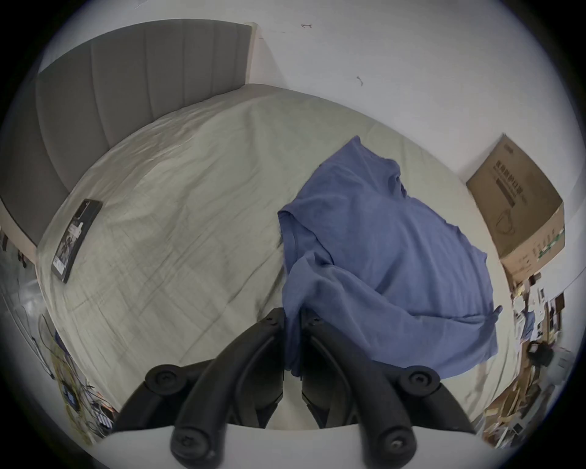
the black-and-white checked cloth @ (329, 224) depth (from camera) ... not in this picture
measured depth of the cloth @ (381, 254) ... 22.9 cm
